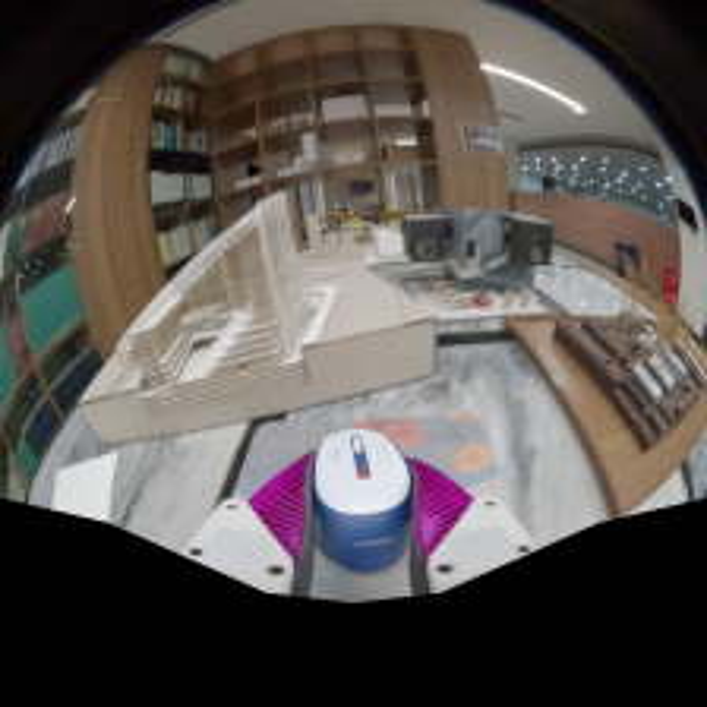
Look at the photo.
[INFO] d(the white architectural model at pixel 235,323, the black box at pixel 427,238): 44 centimetres
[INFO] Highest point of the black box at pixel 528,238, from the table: 20 centimetres
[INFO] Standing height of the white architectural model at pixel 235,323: 23 centimetres
